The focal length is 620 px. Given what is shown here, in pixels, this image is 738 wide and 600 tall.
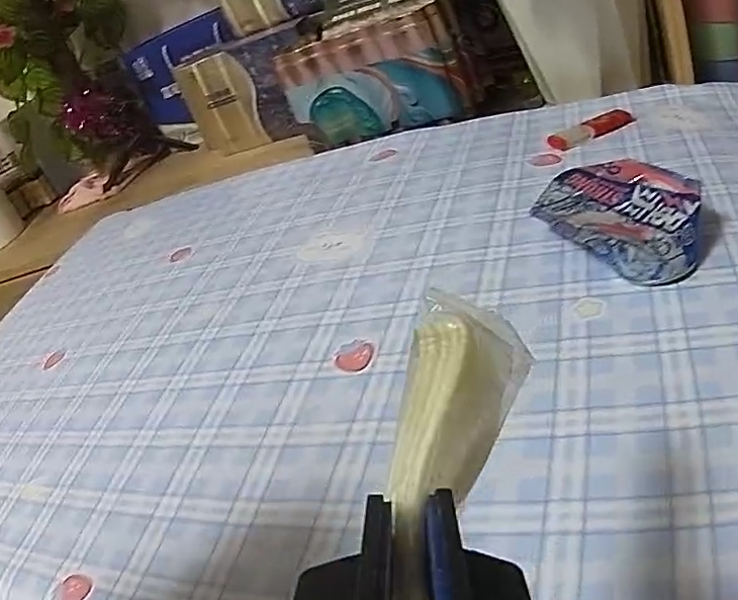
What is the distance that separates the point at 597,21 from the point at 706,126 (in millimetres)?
175

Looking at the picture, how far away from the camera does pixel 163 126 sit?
1.118 m

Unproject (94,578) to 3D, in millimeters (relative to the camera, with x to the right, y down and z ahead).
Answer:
(-149, 144, 286)

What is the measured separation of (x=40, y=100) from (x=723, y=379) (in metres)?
1.242

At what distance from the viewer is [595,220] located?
0.359 m

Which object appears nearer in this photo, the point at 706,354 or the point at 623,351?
the point at 706,354

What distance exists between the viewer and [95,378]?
0.461 m

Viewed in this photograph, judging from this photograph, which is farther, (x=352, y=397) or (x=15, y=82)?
(x=15, y=82)

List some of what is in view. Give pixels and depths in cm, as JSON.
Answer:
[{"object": "yellowish wrapper", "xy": [455, 402], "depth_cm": 13.8}]

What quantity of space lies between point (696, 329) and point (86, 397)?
0.422m

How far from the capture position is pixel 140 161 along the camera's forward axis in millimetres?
1143

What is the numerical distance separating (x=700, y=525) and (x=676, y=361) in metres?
0.093

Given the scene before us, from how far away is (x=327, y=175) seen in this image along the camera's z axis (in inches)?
25.14

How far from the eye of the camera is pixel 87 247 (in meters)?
0.772

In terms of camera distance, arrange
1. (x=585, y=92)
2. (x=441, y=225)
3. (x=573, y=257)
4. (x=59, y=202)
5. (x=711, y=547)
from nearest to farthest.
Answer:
(x=711, y=547), (x=573, y=257), (x=441, y=225), (x=585, y=92), (x=59, y=202)

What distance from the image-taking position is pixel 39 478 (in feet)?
1.245

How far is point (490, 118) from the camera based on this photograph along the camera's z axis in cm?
62.0

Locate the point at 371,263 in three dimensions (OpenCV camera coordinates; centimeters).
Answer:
(0.2, -2.6, 45.1)
